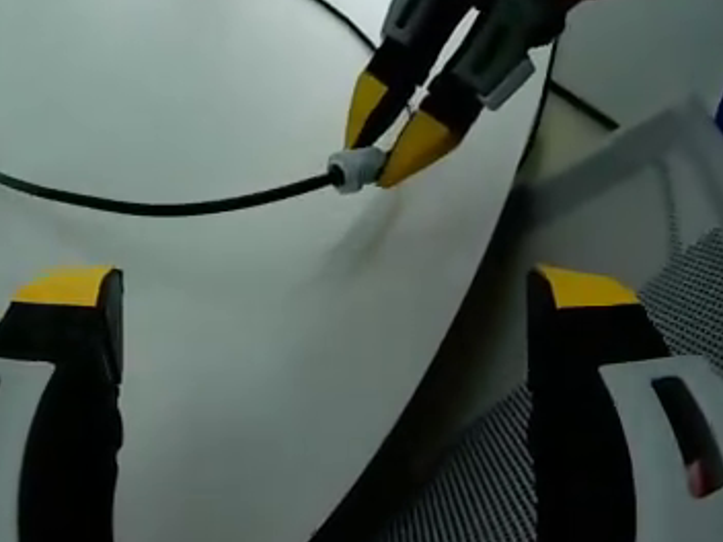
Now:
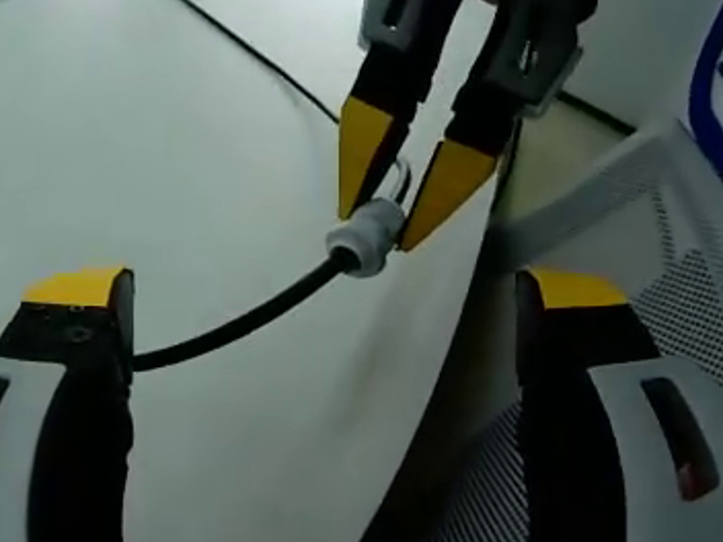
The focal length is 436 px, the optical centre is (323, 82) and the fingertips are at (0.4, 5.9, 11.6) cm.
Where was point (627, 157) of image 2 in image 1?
[645, 128]
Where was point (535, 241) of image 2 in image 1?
[557, 200]
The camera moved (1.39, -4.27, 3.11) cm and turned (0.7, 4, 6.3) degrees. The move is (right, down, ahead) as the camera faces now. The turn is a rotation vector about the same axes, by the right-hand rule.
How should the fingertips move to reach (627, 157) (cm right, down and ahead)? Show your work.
Match in image 1: (645, 128)
Lens distortion: too large to triangulate
Estimated depth ≈ 25.3 cm
Right of the camera ≈ 21.7 cm
Down from the camera ≈ 5.4 cm
From the fingertips = (right, down, depth) - fingertips = (21.7, 5.4, 25.3) - (0.4, 5.9, 11.6) = (21.3, -0.5, 13.7) cm
Between the fingers? no
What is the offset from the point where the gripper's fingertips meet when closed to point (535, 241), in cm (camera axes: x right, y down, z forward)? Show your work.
Match in image 1: (557, 200)
Lens distortion: too large to triangulate
Estimated depth ≈ 30.1 cm
Right of the camera ≈ 16.8 cm
Down from the camera ≈ 12.7 cm
From the fingertips = (right, down, depth) - fingertips = (16.8, 12.7, 30.1) - (0.4, 5.9, 11.6) = (16.4, 6.8, 18.5) cm
Between the fingers? no
